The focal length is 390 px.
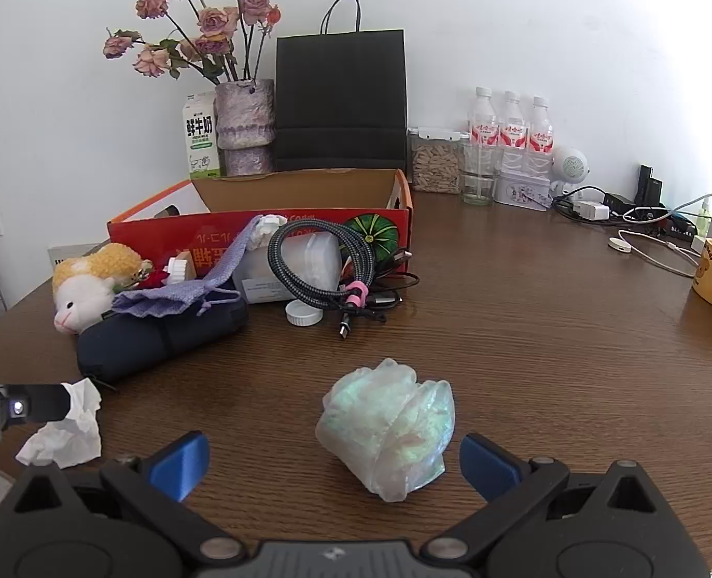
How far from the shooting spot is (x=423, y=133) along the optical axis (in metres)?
0.683

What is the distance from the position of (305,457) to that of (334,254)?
0.623 feet

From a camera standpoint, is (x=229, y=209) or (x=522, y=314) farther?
(x=229, y=209)

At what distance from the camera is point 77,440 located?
0.561ft

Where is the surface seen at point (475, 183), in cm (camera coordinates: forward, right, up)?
(66.0, 21.5, 19.5)

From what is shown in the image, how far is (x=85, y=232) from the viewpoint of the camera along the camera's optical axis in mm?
1039

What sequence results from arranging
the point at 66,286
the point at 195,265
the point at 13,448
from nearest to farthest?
the point at 13,448 < the point at 66,286 < the point at 195,265

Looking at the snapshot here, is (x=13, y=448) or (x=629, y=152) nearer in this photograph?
(x=13, y=448)

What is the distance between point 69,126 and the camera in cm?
87.3

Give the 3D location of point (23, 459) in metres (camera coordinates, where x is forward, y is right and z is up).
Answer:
(0.154, -0.207, -0.096)

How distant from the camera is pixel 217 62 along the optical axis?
26.82 inches

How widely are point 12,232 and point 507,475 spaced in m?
1.758

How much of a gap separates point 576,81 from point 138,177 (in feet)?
3.683

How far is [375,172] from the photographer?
21.73 inches

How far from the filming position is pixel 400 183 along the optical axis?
1.568ft

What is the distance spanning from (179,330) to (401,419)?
0.184 metres

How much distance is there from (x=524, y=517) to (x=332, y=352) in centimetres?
22.1

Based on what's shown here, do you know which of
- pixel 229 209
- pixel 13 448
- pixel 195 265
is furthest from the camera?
pixel 229 209

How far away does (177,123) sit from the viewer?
0.849 m

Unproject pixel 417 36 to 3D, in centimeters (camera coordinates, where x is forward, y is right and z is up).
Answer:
(68.6, 13.5, 54.2)

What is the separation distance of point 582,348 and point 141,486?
1.051 feet

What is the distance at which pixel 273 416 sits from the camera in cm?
21.8

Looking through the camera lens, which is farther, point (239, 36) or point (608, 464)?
point (239, 36)
